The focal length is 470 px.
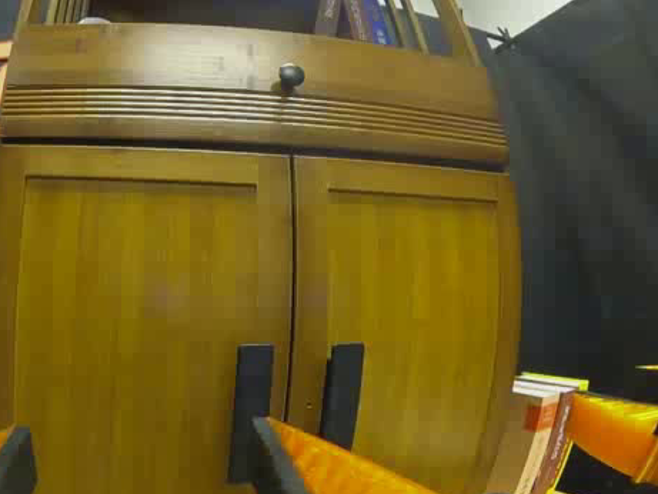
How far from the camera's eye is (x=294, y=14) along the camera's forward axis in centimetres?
86.7

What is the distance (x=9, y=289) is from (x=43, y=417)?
0.452 feet

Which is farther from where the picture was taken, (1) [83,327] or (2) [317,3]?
(2) [317,3]

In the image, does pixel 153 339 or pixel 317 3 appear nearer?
pixel 153 339

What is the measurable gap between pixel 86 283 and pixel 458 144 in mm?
430

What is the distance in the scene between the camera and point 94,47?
377mm

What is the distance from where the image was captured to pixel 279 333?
1.343 ft

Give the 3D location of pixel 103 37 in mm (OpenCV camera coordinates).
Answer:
(-214, -250, 383)

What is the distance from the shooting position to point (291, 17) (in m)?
0.865

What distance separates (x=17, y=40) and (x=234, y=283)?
14.45 inches

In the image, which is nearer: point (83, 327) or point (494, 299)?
point (83, 327)

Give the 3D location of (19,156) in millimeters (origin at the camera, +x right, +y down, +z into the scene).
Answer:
(-269, -94, 329)

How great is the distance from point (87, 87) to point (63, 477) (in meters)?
0.431

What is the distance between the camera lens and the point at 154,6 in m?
0.767

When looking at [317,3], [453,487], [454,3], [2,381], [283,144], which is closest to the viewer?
[2,381]

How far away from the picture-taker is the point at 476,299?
0.499 metres

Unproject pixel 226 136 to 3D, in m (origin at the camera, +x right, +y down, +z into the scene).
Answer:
(-0.092, -0.118, 0.409)

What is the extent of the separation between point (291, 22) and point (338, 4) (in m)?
0.190

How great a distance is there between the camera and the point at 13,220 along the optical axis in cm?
32.2

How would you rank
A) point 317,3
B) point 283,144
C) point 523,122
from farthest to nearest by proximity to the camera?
1. point 523,122
2. point 317,3
3. point 283,144

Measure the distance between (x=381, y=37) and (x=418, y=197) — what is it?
435 mm

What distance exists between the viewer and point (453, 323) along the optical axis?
0.483m

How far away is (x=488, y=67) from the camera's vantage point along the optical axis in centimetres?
134.8
